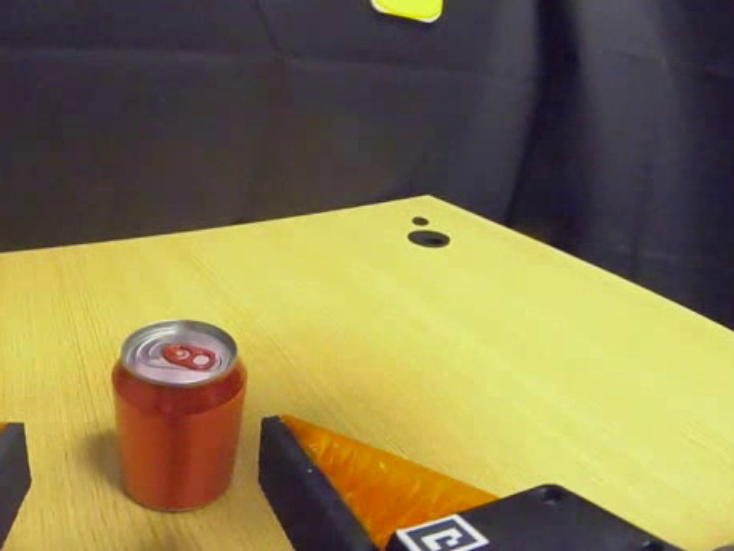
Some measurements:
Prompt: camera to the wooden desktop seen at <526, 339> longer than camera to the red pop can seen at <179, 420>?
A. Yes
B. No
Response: A. Yes

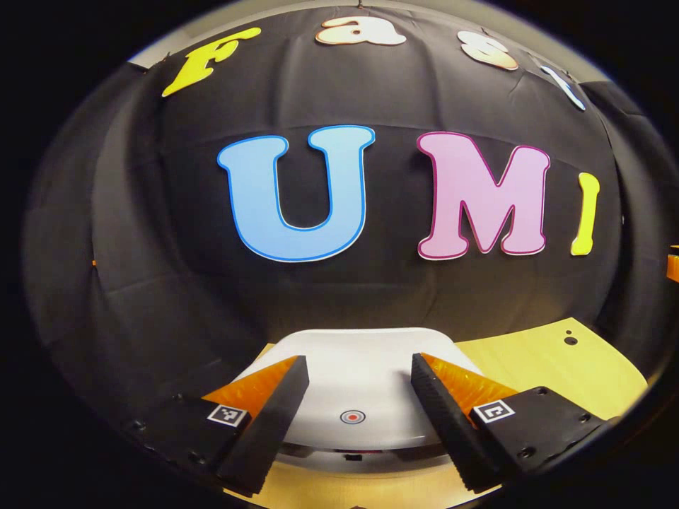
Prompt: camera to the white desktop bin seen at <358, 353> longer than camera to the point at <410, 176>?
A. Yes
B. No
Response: B. No

